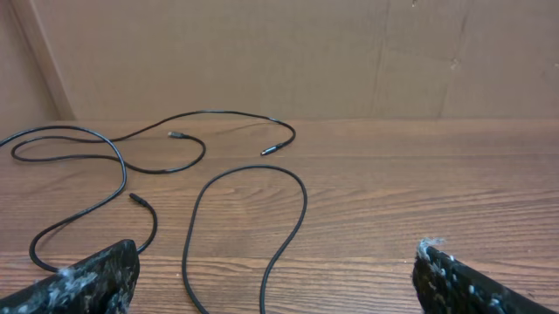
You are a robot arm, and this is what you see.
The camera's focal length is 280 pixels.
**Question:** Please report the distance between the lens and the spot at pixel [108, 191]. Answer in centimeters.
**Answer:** 40.9 cm

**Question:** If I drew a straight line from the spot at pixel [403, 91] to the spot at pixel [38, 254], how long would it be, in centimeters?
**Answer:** 63.6 cm

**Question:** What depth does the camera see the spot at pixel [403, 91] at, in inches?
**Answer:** 22.9 in

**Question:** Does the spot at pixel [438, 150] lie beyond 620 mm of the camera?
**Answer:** no

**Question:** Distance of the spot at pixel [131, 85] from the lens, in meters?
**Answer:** 0.599 m

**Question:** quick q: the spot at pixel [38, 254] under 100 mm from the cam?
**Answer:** no

